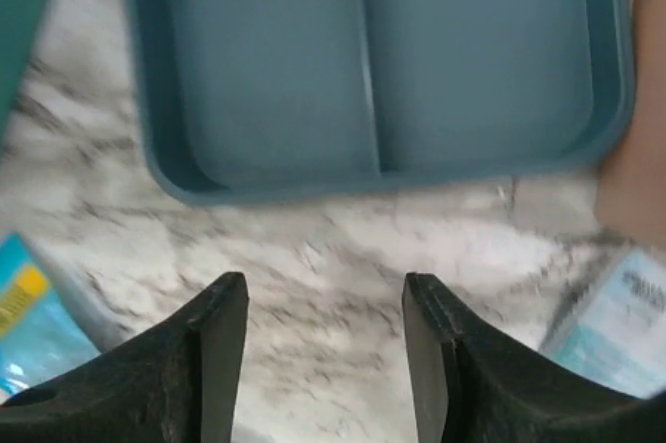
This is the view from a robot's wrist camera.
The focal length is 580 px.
The organizer at (356, 21): still ahead of the fingertips after they advance 6 centimetres in the direction they face?

yes

The blue packet at (5, 338): still ahead of the fingertips after they advance 4 centimetres in the direction they face?

no

For alignment with the organizer at (356, 21), what lateral step should the arm take, in cm? Tell me briefly.

It comes to 1.0 centimetres to the right.

Tell me the sideways offset of the blue packet at (5, 338) relative to the end effector. Measure in cm. Tell me briefly.

Around 12.7 centimetres to the left.

